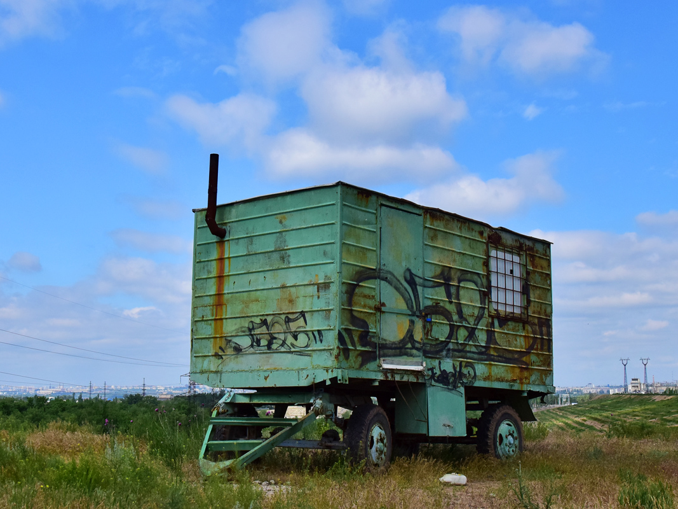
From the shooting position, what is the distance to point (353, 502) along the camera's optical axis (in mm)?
6741

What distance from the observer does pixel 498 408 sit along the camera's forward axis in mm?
12095

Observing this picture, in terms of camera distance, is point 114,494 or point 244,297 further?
point 244,297

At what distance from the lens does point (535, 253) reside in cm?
1327

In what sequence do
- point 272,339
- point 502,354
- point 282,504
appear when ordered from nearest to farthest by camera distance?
point 282,504, point 272,339, point 502,354

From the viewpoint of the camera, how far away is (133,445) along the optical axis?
36.4 feet

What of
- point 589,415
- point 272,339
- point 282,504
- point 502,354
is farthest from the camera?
point 589,415

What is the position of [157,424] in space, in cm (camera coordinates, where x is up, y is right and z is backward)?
(-273, -290, -1185)

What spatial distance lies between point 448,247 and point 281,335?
3.04 meters

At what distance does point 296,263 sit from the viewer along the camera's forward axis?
32.1ft

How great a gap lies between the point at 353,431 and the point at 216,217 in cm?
376

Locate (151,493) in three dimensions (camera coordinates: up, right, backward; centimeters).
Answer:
(-217, -171, -673)

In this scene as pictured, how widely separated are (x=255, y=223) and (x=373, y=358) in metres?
2.55

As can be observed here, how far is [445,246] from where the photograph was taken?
11085mm

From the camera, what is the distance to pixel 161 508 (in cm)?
618

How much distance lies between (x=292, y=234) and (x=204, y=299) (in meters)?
1.82

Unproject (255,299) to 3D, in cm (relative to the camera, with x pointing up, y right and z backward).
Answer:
(-63, -115, -1015)

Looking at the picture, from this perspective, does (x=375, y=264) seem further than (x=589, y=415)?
No

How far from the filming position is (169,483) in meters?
7.31

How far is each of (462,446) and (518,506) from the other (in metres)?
7.18

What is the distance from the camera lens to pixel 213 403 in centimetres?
1663

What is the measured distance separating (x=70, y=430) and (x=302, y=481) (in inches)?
302

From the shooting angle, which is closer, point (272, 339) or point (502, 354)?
point (272, 339)
